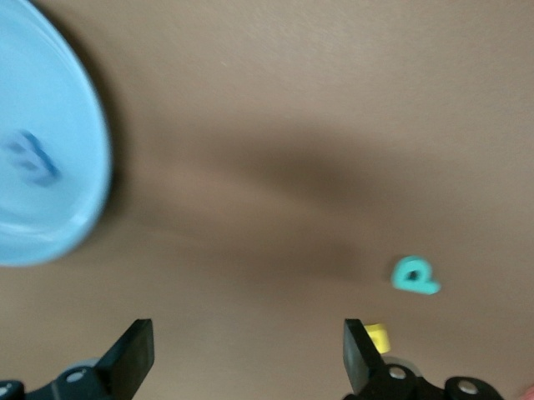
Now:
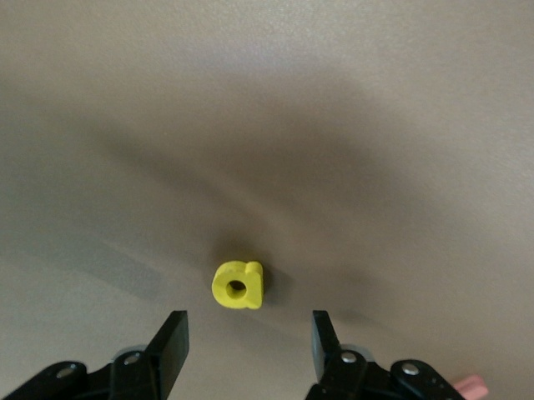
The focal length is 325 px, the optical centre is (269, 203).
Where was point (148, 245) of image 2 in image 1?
[313, 324]
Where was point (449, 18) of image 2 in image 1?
[463, 176]
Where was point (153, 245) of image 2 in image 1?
[316, 324]
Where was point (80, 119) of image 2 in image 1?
[270, 265]
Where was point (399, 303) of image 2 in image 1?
[483, 332]
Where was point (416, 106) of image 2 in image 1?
[458, 220]
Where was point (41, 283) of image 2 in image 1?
[250, 358]
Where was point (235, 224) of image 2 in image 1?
[364, 303]
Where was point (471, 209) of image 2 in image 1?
[512, 266]
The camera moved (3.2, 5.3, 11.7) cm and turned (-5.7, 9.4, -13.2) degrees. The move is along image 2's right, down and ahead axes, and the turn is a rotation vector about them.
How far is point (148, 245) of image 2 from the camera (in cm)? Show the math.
Match in image 1: (313, 324)
Lens distortion: small
Without the rotation = (313, 324) rotated by (5.7, -9.4, 13.2) degrees = (235, 289)
Disparity in x = 235 - 148 = 87 px
Pixels from centre = 235 - 269 = -34 px
Depth = (focal length · move right - pixels from centre · move ahead) / disparity = (325 · 3.2 - (-34) · 11.7) / 87 = (1040 - (-397.8)) / 87 = 1437.8 / 87 = 16.5 cm
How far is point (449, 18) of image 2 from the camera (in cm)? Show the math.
Match in image 1: (463, 176)
Lens distortion: small
Without the rotation = (463, 176) rotated by (5.7, -9.4, 13.2) degrees = (402, 183)
Disparity in y = 183 - 18 = 165 px
Pixels from centre = 183 - 203 = -20 px
Depth = (focal length · move down - pixels from centre · move ahead) / disparity = (325 · 5.3 - (-20) · 11.7) / 165 = (1722.5 - (-234)) / 165 = 1956.5 / 165 = 11.9 cm
